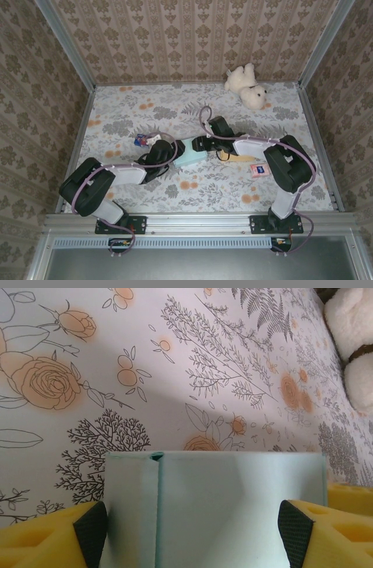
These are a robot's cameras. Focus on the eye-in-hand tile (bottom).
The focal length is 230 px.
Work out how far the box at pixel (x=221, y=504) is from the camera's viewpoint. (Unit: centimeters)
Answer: About 10.1cm.
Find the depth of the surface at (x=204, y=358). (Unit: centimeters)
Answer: About 18.8cm.
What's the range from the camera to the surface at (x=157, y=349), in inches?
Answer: The camera is 6.2in from the surface at (x=157, y=349).
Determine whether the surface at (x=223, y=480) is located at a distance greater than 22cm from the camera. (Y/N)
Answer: N.
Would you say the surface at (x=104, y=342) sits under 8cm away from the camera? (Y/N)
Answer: N.
